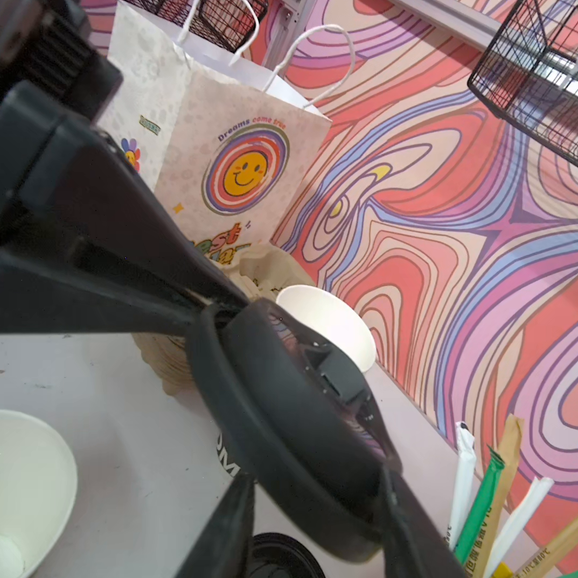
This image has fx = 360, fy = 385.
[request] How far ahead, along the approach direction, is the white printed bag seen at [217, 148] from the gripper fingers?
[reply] Looks like 32.0 centimeters.
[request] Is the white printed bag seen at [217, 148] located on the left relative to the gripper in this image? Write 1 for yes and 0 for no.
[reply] 1
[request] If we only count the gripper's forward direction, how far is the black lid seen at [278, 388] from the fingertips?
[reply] About 0.6 centimeters along the axis.
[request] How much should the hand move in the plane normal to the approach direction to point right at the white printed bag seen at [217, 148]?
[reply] Go 10.0 centimeters to the left and 4.0 centimeters up.
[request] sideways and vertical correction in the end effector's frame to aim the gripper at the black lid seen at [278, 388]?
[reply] Aligning the claw with the black lid seen at [278, 388] in the end effector's frame takes 0.9 centimeters to the left and 2.7 centimeters up.
